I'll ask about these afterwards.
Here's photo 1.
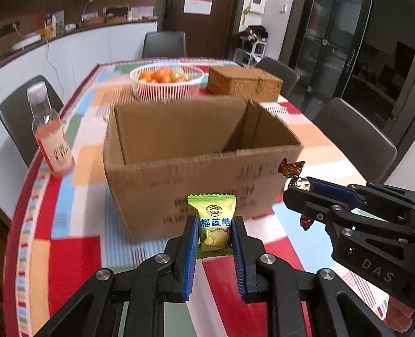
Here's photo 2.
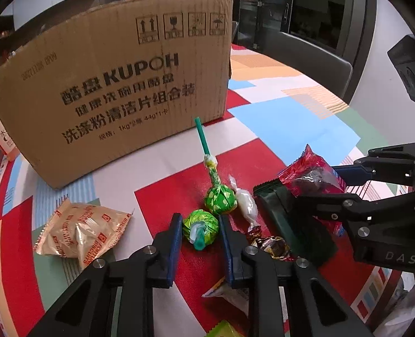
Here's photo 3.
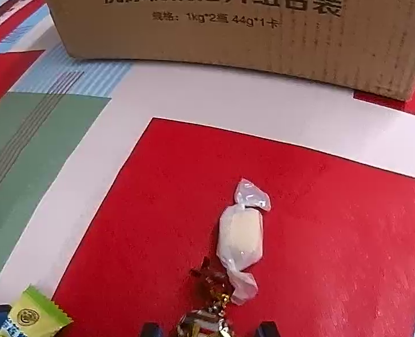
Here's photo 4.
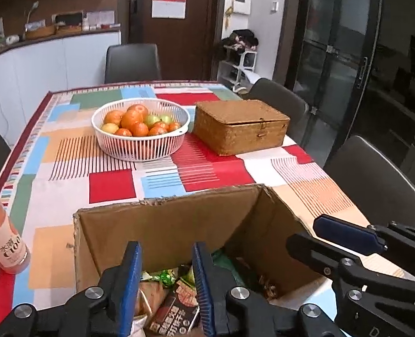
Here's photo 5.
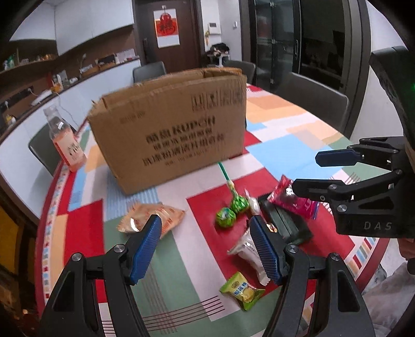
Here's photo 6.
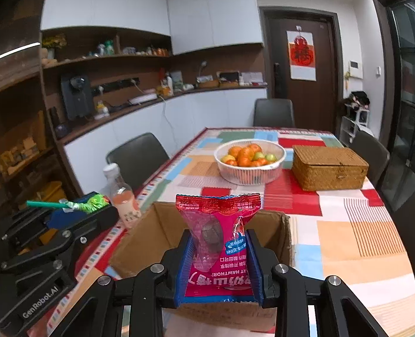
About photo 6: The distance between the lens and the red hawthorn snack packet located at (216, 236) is 97 millimeters.
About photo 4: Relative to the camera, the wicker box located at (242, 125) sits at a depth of 590 millimeters.
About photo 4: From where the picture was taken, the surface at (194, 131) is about 695 millimeters away.
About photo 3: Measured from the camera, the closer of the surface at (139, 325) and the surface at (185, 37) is the surface at (139, 325).
